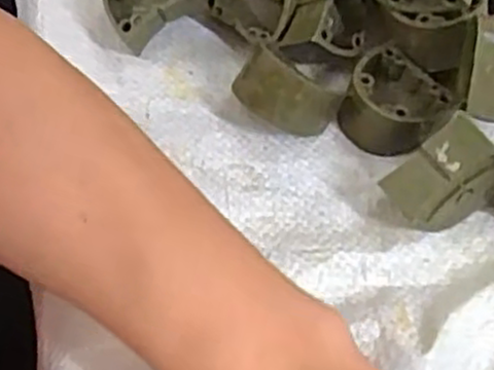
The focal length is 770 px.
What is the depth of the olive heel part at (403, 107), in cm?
35.7
